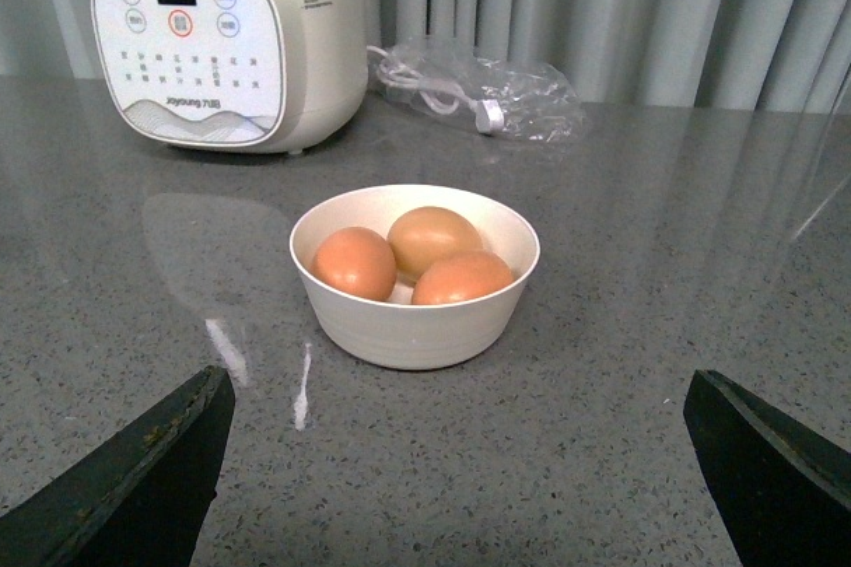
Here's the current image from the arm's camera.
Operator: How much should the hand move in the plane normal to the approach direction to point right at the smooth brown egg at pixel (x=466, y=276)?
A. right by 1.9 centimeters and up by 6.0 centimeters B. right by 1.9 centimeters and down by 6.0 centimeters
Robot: B
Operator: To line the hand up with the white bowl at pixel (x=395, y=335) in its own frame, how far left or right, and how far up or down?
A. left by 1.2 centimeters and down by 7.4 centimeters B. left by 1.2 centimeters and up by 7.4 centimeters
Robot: A
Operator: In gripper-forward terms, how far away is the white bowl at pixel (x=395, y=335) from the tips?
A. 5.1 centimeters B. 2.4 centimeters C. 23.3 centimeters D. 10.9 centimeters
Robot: D
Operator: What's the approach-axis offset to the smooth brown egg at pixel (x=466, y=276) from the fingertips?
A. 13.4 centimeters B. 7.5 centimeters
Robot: A
